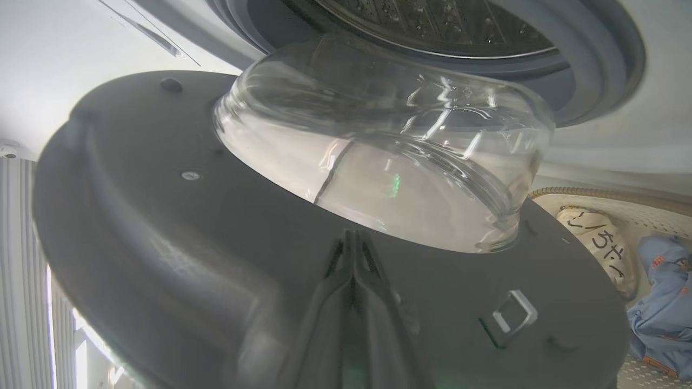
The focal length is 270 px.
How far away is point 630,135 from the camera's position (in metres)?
0.227

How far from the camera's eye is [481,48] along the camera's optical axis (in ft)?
1.091

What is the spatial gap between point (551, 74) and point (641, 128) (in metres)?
0.105

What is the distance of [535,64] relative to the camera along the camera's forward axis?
291 millimetres

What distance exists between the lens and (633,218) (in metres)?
0.351

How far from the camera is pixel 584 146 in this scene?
29.6 cm

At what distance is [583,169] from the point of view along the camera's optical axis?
0.330 metres

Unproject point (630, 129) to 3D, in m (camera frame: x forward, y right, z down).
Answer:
(0.218, 0.247, -0.075)

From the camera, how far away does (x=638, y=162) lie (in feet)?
0.847

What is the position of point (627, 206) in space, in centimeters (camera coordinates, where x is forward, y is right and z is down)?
(33.4, 37.2, -1.3)

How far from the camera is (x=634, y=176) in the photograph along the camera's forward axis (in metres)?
0.284

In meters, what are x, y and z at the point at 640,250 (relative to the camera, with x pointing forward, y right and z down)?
(0.337, 0.397, 0.046)

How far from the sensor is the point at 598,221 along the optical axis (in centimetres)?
39.0
